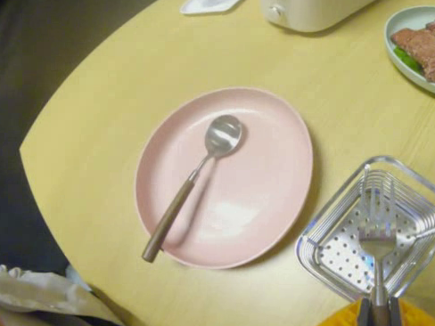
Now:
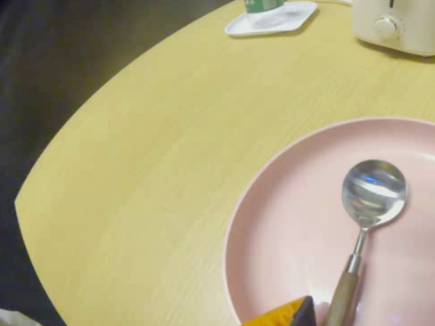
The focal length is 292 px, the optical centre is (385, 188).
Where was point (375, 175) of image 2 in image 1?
[222, 125]
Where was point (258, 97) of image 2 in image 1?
[185, 69]
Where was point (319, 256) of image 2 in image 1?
[186, 175]
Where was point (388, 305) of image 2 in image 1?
[212, 207]
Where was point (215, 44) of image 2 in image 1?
[173, 20]
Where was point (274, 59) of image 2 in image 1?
[205, 36]
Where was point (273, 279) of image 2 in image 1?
[161, 187]
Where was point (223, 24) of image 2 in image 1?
[179, 4]
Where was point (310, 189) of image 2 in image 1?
[191, 135]
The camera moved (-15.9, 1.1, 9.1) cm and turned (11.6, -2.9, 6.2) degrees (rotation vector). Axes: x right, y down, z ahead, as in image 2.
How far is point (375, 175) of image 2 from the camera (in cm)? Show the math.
Match in image 1: (222, 125)
Lens distortion: too large to triangulate
Depth ~ 20.5 cm
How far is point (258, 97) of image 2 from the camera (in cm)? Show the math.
Match in image 1: (185, 69)
Lens distortion: too large to triangulate
Depth ~ 27.3 cm
